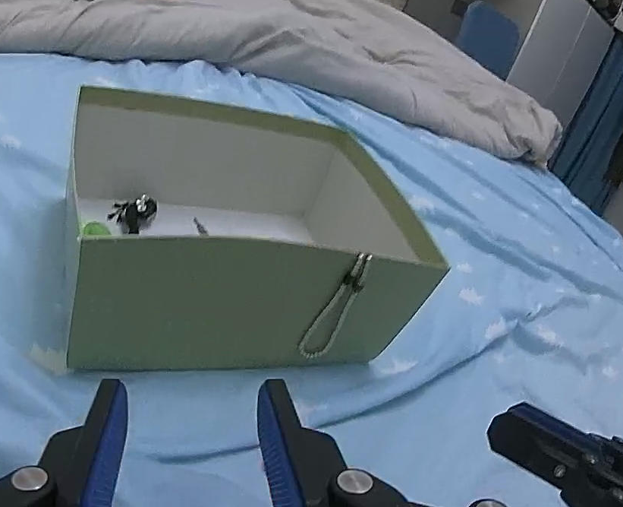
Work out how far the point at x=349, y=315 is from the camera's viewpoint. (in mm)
308 mm
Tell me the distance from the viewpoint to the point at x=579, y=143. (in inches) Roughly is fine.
89 in
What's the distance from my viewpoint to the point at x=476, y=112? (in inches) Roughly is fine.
42 in
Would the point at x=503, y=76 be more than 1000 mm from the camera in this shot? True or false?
True
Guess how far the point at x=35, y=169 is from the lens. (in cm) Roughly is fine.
36 cm
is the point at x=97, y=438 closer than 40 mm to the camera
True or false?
False
